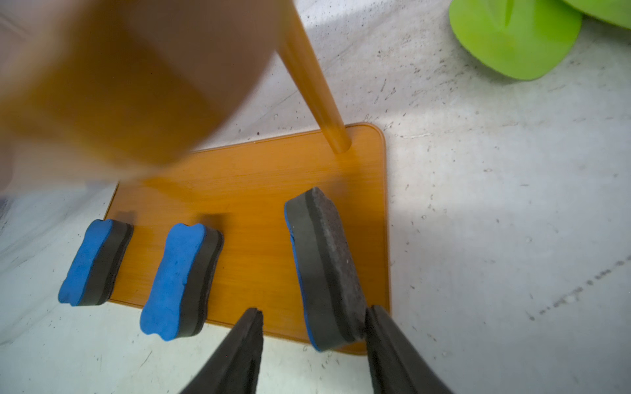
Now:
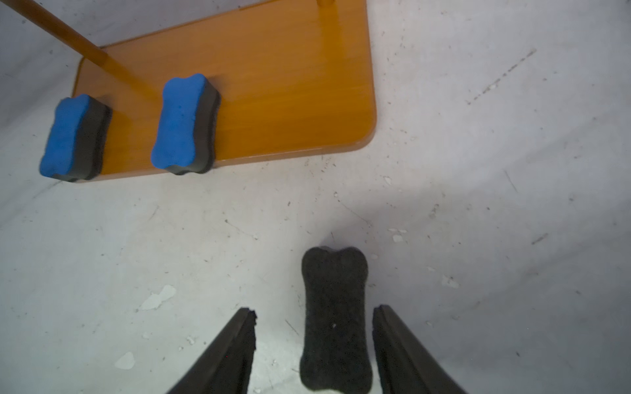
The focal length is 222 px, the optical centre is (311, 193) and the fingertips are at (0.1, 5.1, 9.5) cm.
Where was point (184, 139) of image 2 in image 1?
[171, 306]
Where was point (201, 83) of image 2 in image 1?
[201, 236]
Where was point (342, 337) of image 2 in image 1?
out of view
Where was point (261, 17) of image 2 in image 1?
[274, 154]
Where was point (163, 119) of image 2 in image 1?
[159, 274]
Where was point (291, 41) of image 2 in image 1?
[300, 188]
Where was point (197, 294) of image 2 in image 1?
out of view
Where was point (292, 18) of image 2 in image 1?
[304, 161]
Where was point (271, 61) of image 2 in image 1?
[278, 209]
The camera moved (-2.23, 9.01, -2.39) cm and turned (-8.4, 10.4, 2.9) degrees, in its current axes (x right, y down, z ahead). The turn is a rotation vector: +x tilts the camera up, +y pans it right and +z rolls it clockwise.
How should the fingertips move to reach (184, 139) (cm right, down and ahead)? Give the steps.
In image 1: (171, 306)
Lens distortion: small
Corrected for the turn = (171, 306) rotated by (8.4, -10.4, -2.9) degrees = (125, 288)
Disparity in y = 288 - 139 = 149 px
Pixels from centre = 288 - 193 = 95 px
Depth = (focal length · move down - pixels from centre · move ahead) / disparity = (222 · 9.01 - 95 · (-2.39)) / 149 = (2000.22 - (-227.05)) / 149 = 2227.27 / 149 = 14.9 cm
Right of the camera ≈ -8.6 cm
Down from the camera ≈ -3.4 cm
From the fingertips = (right, down, depth) - fingertips = (-8.6, -3.4, 14.9) - (0.1, 5.1, 9.5) = (-8.7, -8.5, 5.4) cm
Would closing now pinch that exact spot? no
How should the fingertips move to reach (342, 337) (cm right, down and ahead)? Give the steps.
In image 1: out of view, so can't triangulate
Depth by eye ≈ 12.0 cm
Right of the camera ≈ 1.7 cm
Down from the camera ≈ 7.3 cm
From the fingertips = (right, down, depth) - fingertips = (1.7, 7.3, 12.0) - (0.1, 5.1, 9.5) = (1.6, 2.2, 2.5) cm
Would closing now pinch that exact spot? no
